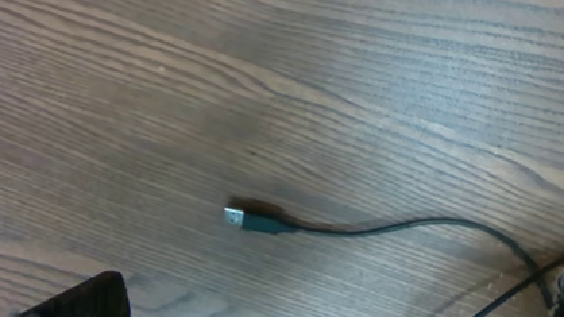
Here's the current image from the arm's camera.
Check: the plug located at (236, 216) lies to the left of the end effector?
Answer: Yes
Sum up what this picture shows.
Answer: It shows a dark USB cable lying on a brownish-grey wood-grain surface.
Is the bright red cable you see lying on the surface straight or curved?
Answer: It's curved, but it's dark, not red.
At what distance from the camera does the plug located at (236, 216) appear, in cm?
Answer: Close to 29.2 cm.
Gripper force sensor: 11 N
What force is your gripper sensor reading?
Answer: 11 N
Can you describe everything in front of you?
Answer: A dark cable with a USB connector on its end lies on a wood-grain surface. The cable curves away toward the lower right, where another dark cable section crosses it. A black object pokes into view at the lower left.
